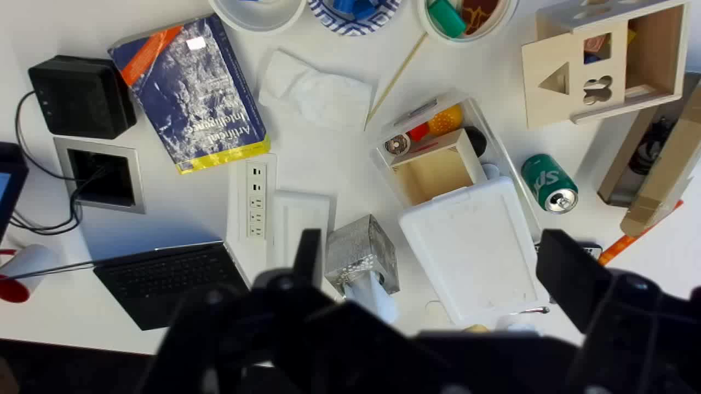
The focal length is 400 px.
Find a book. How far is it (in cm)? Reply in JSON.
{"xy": [191, 93], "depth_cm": 67.4}
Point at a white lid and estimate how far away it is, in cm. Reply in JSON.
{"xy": [473, 251], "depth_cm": 73.8}
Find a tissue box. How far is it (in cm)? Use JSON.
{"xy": [362, 255], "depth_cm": 74.4}
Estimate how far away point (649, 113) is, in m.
0.686
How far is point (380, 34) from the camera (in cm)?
65.9
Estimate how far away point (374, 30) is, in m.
0.613
